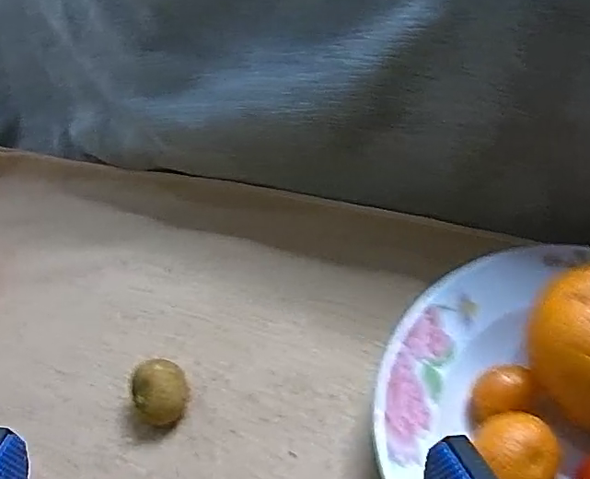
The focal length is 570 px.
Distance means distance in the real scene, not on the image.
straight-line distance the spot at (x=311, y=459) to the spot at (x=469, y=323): 8.9 centimeters
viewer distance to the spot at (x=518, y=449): 17.4 centimeters
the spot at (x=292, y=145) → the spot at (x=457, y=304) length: 11.4 centimeters
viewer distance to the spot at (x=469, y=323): 23.7 centimeters
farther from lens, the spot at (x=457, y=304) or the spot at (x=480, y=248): the spot at (x=480, y=248)
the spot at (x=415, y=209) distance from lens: 28.5 centimeters
